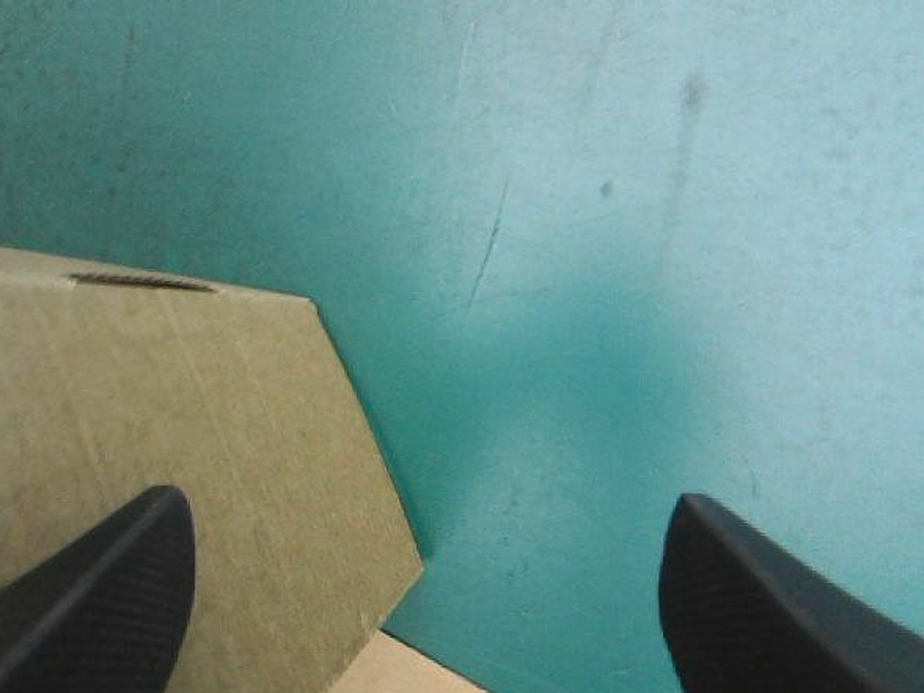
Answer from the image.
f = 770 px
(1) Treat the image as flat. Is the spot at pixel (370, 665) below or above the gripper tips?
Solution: below
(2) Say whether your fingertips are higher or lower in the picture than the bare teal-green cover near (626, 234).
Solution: lower
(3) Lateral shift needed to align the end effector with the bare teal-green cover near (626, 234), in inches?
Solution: 2.5 inches right
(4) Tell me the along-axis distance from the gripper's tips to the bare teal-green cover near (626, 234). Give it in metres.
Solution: about 0.139 metres
